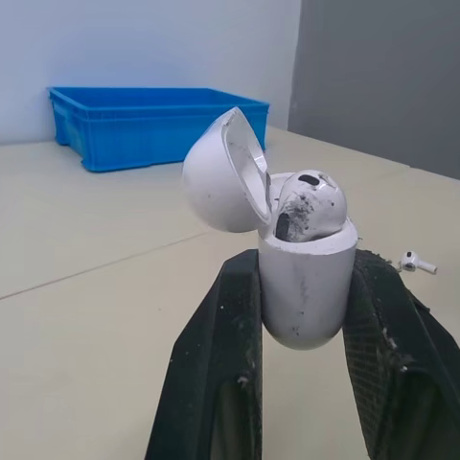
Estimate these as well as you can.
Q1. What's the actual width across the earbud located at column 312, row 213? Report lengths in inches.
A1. 0.5 inches

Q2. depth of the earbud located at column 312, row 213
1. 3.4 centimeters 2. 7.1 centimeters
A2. 2

